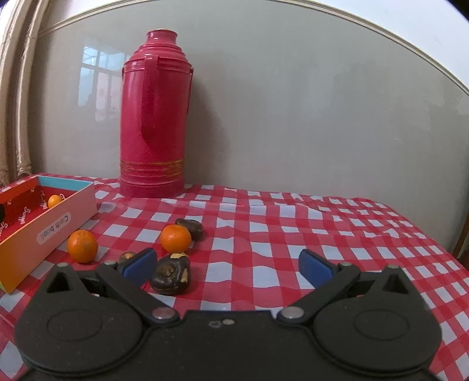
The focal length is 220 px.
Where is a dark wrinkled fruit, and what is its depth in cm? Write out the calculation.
Location: (194, 226)
Opposite edges: (183, 218), (202, 237)
Apparent size = √((202 - 183)² + (237 - 218)²) = 27 px
Physical size ≈ 3.8 cm
Distance from the camera = focal length · physical size / apparent size = 220 · 3.8 / 27 = 31.0 cm
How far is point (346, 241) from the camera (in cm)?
33.0
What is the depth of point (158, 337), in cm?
4.6
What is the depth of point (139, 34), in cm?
43.5
